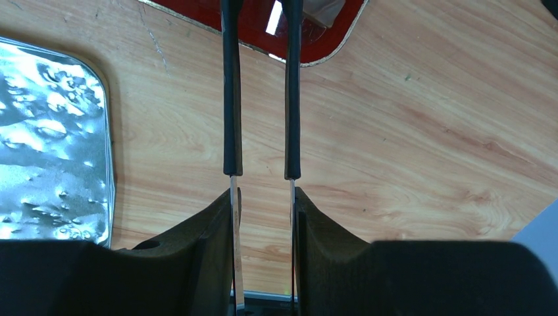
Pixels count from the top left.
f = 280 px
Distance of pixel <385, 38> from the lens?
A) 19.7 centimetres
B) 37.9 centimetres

A)

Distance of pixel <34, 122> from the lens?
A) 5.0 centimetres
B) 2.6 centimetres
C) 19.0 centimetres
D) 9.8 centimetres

C)

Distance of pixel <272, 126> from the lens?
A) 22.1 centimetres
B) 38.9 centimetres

A)

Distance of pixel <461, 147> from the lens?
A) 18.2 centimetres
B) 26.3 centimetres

B)

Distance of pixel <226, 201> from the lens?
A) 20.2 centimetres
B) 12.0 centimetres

B)

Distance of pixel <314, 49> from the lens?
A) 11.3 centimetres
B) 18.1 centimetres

B)

